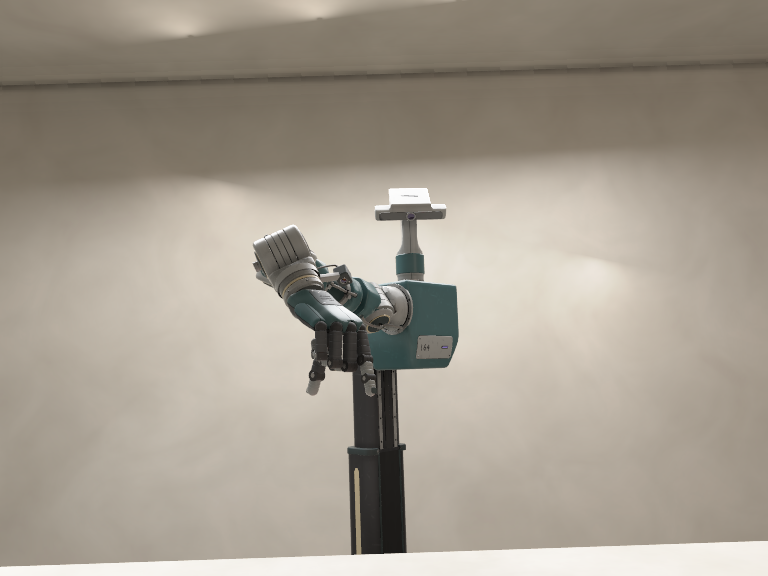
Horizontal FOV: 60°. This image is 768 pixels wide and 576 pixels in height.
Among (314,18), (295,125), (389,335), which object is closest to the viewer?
(389,335)

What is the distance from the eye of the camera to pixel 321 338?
84.3cm

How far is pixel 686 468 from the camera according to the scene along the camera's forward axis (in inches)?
103.28

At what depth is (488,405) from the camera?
8.705ft

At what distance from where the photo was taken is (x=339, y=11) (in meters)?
2.326

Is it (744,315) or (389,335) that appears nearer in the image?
(389,335)

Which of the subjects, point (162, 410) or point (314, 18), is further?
point (162, 410)

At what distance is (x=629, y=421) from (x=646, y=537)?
17.72 inches

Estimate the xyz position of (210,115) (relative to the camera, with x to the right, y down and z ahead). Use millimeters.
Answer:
(-738, -733, 2803)

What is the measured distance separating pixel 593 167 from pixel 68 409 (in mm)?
2372

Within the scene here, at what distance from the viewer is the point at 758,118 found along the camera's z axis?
2805 mm

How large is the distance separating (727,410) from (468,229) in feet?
4.163

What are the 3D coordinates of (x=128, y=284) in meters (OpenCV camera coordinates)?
(-1.051, -0.014, 2.713)

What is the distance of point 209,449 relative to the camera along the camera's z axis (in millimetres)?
2630

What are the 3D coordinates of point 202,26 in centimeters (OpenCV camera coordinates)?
(-66.0, -95.0, 239.7)

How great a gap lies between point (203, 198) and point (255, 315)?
1.777 feet

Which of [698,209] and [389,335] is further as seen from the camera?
[698,209]

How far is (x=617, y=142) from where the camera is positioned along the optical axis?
9.156ft

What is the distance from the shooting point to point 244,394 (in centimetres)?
265.7

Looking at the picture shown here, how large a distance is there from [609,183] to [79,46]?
2176 mm

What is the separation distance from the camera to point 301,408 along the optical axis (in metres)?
2.651

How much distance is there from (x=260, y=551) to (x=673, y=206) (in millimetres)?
2187

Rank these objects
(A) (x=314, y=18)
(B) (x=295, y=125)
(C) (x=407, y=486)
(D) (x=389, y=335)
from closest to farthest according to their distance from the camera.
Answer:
(D) (x=389, y=335) → (A) (x=314, y=18) → (C) (x=407, y=486) → (B) (x=295, y=125)
